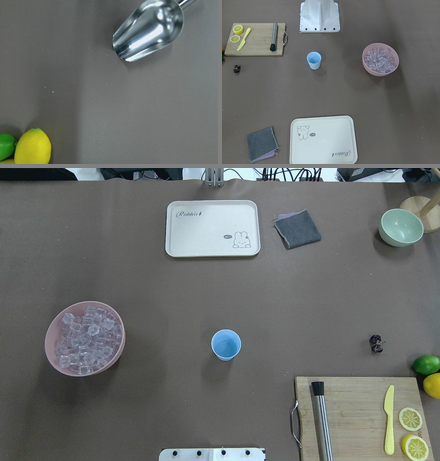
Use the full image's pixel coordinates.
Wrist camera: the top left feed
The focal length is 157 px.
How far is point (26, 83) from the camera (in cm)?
34.0
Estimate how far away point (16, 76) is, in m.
0.338
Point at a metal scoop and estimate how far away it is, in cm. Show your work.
Position in the image: (150, 30)
Edge pixels: (137, 8), (171, 43)
Apparent span = sqrt((171 - 137)^2 + (43 - 8)^2) = 49 px
Real span: about 9.7 cm
Depth = focal length * real span / apparent span = 157 * 9.7 / 49 = 31.1 cm
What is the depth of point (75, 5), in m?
0.338
